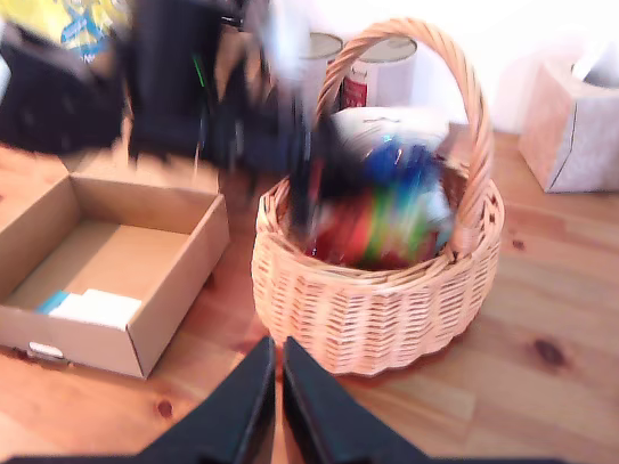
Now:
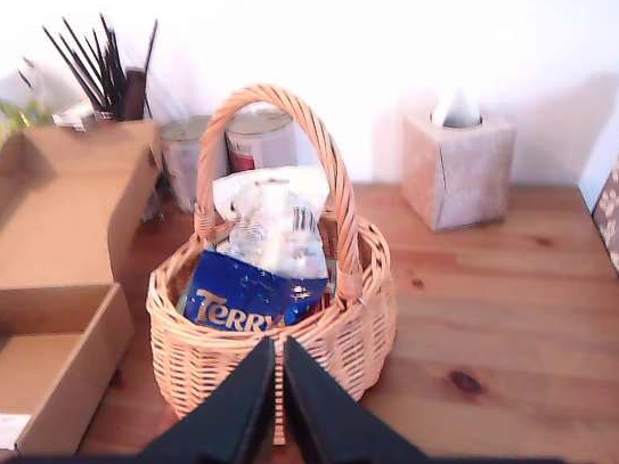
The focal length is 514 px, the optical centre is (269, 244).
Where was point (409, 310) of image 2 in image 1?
[505, 271]
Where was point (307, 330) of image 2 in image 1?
[415, 276]
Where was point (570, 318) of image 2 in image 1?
out of view
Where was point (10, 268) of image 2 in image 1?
[125, 163]
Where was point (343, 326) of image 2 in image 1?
[450, 277]
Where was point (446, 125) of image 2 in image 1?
[587, 81]
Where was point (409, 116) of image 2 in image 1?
[547, 64]
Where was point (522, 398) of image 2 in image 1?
[607, 378]
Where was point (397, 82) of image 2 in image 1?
[541, 23]
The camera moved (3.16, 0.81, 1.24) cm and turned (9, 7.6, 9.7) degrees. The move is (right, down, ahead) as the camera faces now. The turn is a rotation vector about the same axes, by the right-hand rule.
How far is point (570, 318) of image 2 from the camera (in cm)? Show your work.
Same point in image 1: out of view, so can't triangulate
Estimated depth ≈ 49.1 cm
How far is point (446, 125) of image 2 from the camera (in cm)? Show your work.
Same point in image 1: (587, 81)
Lens distortion: small
With the camera's turn undone = (587, 81) rotated by (-9, -7.6, -9.7) degrees = (468, 134)
Parallax in x = 468 − 446 = 22 px
Pixels from centre = 468 − 269 = 199 px
Depth = (focal length × move right − pixels from centre × move ahead) ÷ parallax = (514 × 3.16 − 199 × 1.24) ÷ 22 = (1624.24 − 246.76) ÷ 22 = 1377.48 ÷ 22 = 62.6 cm
